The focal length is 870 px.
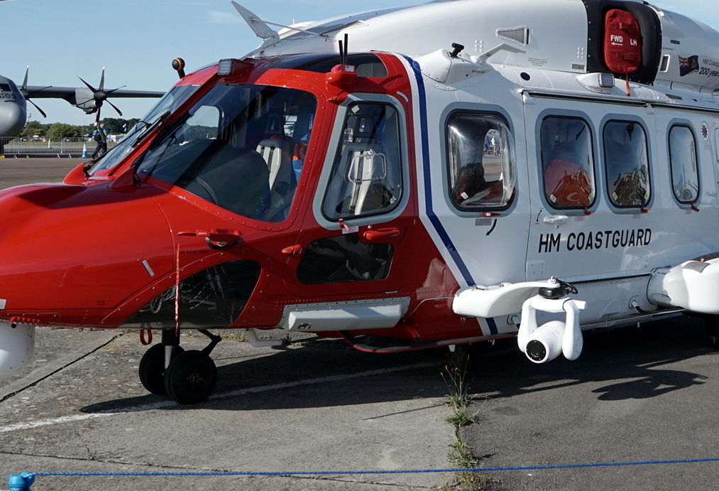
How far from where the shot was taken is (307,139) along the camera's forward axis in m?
5.75

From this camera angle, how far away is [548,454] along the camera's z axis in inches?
202

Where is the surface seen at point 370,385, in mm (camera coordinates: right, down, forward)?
(89, 1035, 6632)

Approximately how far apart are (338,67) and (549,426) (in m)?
2.71

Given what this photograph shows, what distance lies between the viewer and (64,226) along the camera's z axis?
17.3 feet

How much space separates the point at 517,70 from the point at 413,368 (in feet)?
8.30

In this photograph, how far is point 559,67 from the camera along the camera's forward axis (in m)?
7.08

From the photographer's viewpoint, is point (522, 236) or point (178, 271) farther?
point (522, 236)

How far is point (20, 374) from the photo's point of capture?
23.3 ft

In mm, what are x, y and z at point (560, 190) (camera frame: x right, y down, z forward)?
(1573, -432, 6716)

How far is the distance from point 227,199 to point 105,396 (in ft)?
6.10

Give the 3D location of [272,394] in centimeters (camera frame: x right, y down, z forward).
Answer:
(-61, 105, 642)

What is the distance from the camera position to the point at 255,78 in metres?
5.95

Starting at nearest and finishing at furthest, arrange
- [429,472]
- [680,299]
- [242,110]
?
1. [429,472]
2. [242,110]
3. [680,299]

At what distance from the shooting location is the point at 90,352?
781 cm

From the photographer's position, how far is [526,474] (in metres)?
4.80

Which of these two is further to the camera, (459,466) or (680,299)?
(680,299)

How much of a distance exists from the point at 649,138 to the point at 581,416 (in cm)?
279

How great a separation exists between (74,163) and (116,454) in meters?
41.9

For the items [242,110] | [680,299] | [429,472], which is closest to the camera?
[429,472]

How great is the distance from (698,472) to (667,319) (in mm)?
4880

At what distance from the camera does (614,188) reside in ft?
23.2

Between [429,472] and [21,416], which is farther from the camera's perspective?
[21,416]
